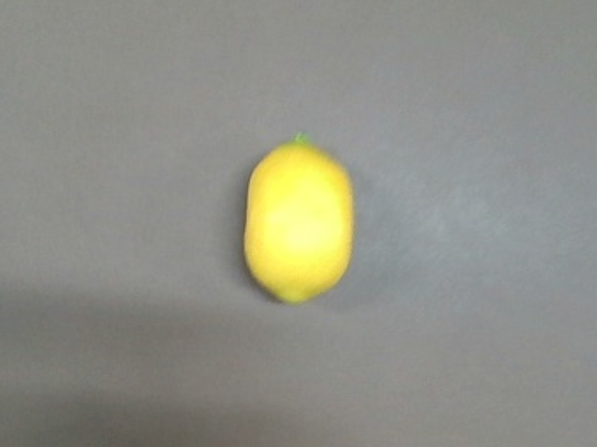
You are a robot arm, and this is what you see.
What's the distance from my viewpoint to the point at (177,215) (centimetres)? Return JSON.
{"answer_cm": 39.4}
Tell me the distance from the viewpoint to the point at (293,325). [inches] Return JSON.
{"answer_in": 15.4}
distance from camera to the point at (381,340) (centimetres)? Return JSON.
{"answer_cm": 39.3}
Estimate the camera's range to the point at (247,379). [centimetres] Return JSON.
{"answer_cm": 39.0}
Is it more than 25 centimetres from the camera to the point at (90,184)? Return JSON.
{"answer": true}
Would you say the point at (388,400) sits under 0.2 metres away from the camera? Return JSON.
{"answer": false}
